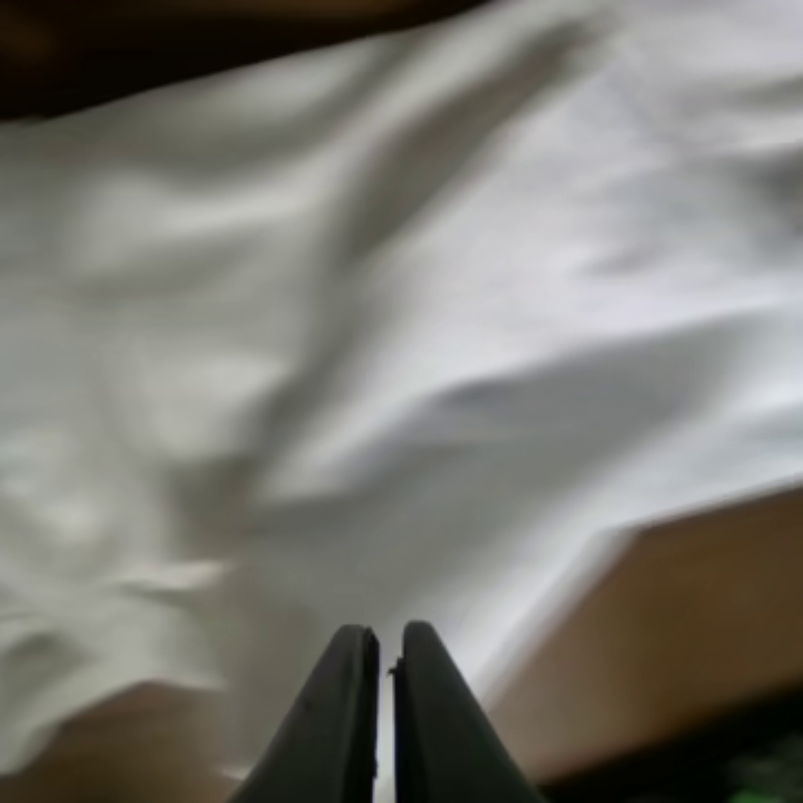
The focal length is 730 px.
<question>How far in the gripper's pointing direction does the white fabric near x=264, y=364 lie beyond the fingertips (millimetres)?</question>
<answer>101</answer>
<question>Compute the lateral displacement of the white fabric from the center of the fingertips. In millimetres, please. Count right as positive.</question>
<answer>-27</answer>
